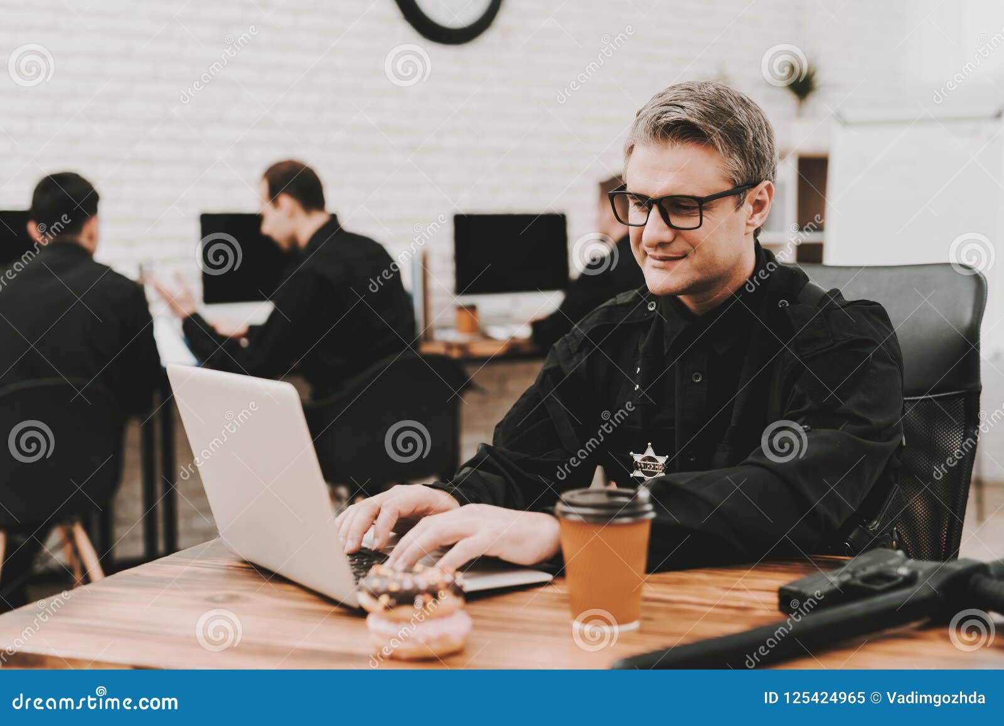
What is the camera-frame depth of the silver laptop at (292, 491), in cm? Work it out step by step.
Opposite edges: (167, 366), (475, 593)
Real span across the view: about 38.6 cm
Span in the image = sqrt((475 - 167)^2 + (593 - 366)^2) = 383 px
Focal length: about 1000 px
Depth = focal length * real span / span in the image = 1000 * 38.6 / 383 = 100.8 cm
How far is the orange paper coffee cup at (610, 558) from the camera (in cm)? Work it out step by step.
Opposite edges: (619, 487), (619, 631)
Real span across the view: about 12.5 cm
Span in the image = 631 - 487 = 144 px
Depth = focal length * real span / span in the image = 1000 * 12.5 / 144 = 86.8 cm
